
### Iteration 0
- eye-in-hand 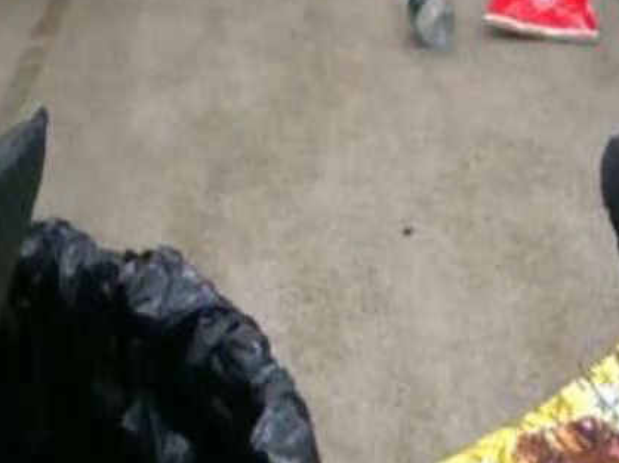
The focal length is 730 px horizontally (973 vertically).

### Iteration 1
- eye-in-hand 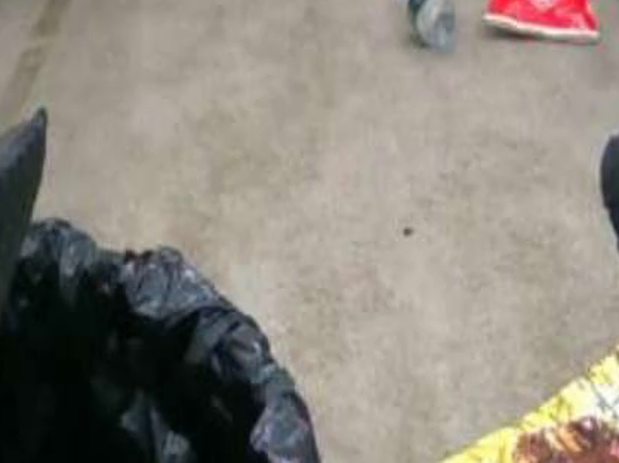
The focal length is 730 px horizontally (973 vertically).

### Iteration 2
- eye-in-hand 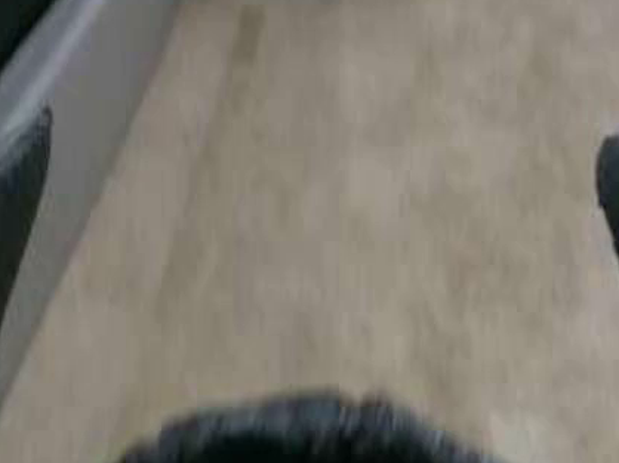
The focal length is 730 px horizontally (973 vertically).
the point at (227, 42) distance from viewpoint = 119.2 cm
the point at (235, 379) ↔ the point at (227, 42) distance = 60.2 cm
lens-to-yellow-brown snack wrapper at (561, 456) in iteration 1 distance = 57.3 cm
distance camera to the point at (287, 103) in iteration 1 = 100.1 cm
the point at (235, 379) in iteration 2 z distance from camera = 70.3 cm
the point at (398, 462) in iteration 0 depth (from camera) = 58.3 cm
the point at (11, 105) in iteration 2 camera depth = 69.9 cm
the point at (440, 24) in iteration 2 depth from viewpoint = 119.8 cm
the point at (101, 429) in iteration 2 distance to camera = 66.4 cm
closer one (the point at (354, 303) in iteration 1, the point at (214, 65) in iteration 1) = The point at (354, 303) in iteration 1
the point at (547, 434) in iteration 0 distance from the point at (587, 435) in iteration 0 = 3.0 cm
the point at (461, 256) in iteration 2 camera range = 81.2 cm
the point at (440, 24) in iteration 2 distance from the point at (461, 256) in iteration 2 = 47.9 cm
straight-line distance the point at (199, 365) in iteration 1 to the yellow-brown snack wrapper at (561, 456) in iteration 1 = 39.7 cm
